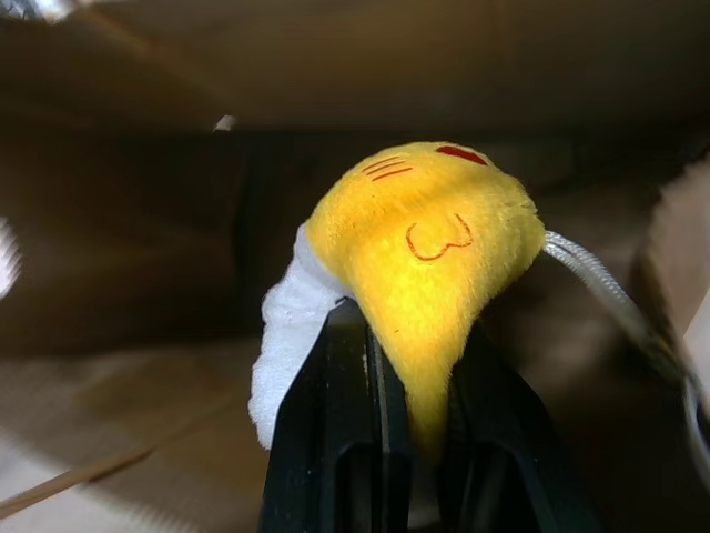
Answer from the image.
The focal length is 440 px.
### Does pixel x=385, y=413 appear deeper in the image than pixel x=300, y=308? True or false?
false

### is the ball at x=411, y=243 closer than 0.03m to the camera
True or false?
false

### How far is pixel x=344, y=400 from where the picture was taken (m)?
about 0.061m

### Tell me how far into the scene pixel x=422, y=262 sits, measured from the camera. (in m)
about 0.066m

